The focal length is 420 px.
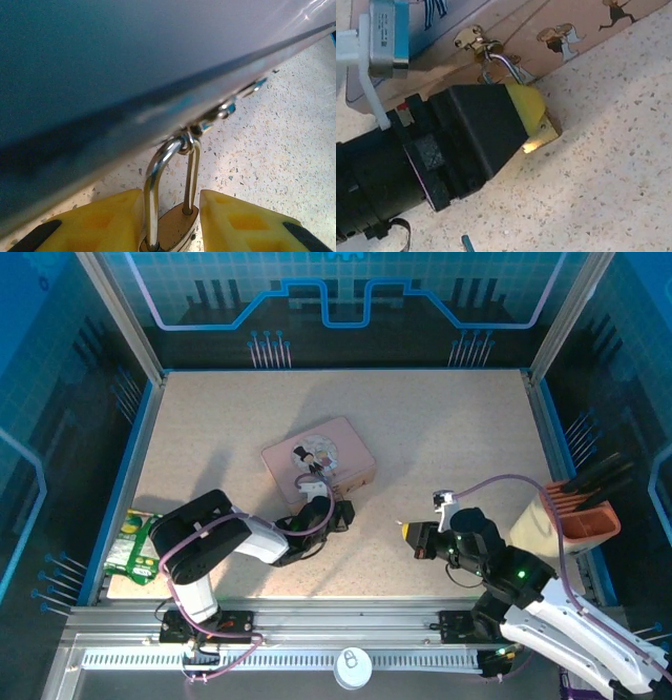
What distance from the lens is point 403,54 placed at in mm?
256

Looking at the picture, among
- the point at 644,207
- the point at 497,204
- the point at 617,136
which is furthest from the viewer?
the point at 497,204

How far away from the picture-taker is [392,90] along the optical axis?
30.7 cm

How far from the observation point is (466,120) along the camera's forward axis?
0.792 feet

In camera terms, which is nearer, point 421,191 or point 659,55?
point 421,191

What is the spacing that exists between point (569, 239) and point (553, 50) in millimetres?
134

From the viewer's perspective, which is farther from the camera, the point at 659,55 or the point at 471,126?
the point at 659,55

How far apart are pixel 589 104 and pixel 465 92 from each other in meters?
0.095

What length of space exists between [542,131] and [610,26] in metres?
0.086

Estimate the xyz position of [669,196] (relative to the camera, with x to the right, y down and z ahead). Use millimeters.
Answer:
(94, 40, 233)

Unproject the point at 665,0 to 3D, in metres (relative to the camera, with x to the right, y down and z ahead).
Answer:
(0.106, -0.082, 0.282)

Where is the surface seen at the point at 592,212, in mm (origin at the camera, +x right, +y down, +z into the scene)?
(56, 54, 258)

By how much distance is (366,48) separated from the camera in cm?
25.2

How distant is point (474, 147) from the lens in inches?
9.54

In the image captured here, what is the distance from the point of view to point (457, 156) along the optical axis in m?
0.244

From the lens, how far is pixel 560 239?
26.4 centimetres

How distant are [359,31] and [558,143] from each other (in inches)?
5.82

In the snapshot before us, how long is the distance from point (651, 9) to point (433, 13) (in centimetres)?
14.8

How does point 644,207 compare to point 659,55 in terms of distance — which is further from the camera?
point 659,55

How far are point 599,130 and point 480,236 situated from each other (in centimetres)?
11.7

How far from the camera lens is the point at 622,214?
0.246m

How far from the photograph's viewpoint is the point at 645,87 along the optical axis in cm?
27.1

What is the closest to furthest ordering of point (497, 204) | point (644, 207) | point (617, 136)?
point (644, 207) → point (617, 136) → point (497, 204)
